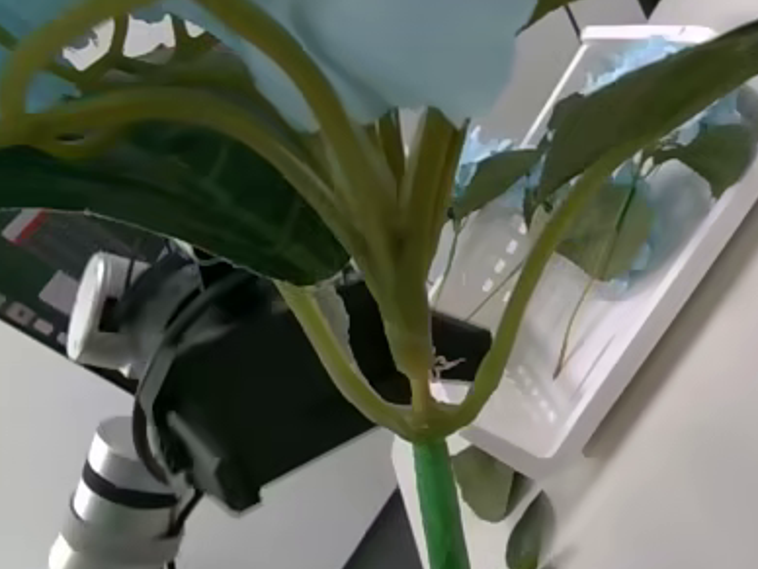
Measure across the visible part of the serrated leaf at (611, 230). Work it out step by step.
True span ≈ 9.0 cm
Edges: (585, 270), (639, 191)
Apparent span = √((639 − 585)² + (270 − 191)²) = 96 px
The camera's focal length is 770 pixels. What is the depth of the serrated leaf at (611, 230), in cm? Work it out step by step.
Distance from the camera = focal length × true span ÷ apparent span = 770 × 9.0 ÷ 96 = 72.2 cm
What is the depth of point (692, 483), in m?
0.53
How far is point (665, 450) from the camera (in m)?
0.57
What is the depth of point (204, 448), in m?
0.29
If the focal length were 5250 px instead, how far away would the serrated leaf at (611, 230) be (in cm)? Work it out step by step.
Distance from the camera = focal length × true span ÷ apparent span = 5250 × 9.0 ÷ 96 = 492.2 cm
